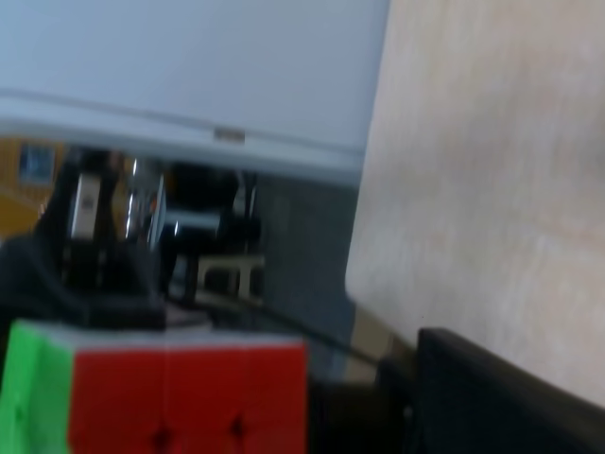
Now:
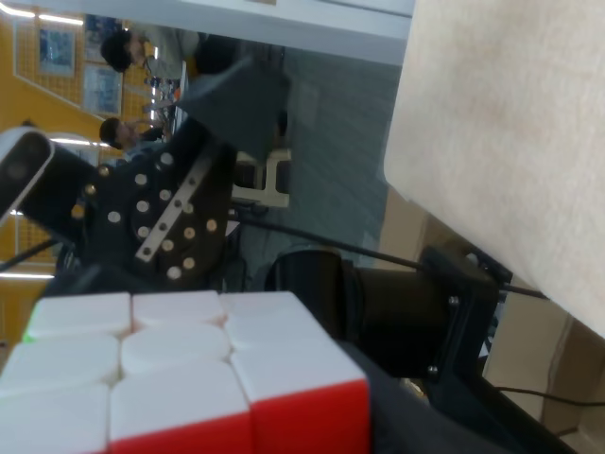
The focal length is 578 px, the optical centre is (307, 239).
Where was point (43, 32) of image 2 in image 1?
[24, 146]
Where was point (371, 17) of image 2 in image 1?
[330, 150]
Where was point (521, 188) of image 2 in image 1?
[464, 307]
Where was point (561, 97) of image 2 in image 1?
[491, 229]
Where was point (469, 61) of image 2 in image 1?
[414, 193]
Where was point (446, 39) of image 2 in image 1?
[395, 173]
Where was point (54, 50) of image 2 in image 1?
[33, 163]
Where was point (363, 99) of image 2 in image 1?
[332, 211]
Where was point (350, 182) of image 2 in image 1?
[321, 288]
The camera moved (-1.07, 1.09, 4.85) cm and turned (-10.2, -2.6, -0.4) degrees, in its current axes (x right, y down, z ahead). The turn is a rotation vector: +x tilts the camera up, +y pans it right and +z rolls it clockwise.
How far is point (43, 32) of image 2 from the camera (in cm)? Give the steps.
Same point in image 1: (24, 146)
Lens distortion: small
With the camera's turn undone = (24, 146) rotated by (10.2, 2.6, 0.4) degrees = (45, 37)
Disparity in y = 37 - 32 = 5 px, too small to triangulate
Depth by eye ~ 372.2 cm
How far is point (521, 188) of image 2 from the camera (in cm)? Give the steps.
Same point in image 1: (464, 307)
Lens distortion: small
With the camera's turn undone = (464, 307) rotated by (10.2, 2.6, 0.4) degrees = (492, 205)
Disparity in x = 492 - 521 = -29 px
Pixels from centre = 492 - 307 = 185 px
Depth = (focal length * move right - pixels from centre * move ahead) / disparity = (578 * (-1.07) - 185 * 4.85) / (-29) = (-618.46 - 897.25) / (-29) = -1515.71 / (-29) = 52.3 cm
